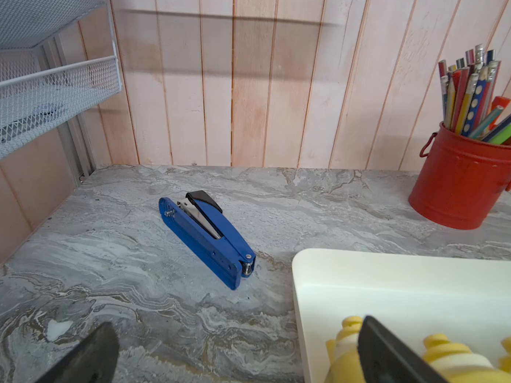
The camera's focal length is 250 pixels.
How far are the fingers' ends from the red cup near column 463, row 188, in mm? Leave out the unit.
366

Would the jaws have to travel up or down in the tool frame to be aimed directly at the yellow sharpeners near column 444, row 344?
down

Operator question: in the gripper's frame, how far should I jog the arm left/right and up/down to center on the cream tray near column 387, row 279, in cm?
15.1 to the right, then 10.0 down

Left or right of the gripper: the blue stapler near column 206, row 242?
left

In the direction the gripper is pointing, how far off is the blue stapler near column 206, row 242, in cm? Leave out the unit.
14.8

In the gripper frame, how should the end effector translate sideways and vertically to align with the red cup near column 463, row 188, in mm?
289 to the right, then 54 down

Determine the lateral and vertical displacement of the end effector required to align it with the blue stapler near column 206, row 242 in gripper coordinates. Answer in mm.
33 to the left, then 78 down

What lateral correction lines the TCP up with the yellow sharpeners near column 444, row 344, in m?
0.120 to the right

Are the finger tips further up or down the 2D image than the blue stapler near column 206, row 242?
down

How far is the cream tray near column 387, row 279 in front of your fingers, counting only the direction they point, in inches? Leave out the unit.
4.7

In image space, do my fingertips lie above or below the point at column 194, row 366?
above

